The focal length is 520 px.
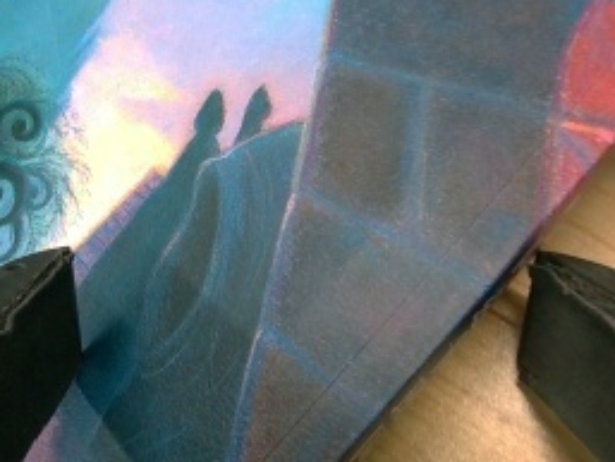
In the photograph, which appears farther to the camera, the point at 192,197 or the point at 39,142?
the point at 39,142

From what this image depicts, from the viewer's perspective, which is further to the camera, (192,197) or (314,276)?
(192,197)

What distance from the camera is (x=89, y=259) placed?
0.109 meters

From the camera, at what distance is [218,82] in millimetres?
120

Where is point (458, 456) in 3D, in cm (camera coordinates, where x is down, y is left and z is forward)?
(4.4, -2.9, 10.3)

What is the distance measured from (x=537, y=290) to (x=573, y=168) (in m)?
0.019

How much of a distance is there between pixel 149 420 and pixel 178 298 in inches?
0.95

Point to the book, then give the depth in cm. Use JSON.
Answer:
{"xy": [288, 192], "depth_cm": 8.9}

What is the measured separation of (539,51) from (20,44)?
138 mm

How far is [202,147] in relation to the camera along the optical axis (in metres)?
0.113

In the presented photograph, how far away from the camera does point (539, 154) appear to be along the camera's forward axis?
0.280 ft

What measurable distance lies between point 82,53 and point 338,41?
0.079 m

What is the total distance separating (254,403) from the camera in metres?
0.089

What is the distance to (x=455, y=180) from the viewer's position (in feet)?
0.282

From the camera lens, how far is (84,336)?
0.092 metres

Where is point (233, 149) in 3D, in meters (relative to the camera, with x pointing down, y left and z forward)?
(-0.015, 0.014, 0.096)

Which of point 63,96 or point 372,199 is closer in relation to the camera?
point 372,199

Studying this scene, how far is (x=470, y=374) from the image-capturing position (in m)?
0.109
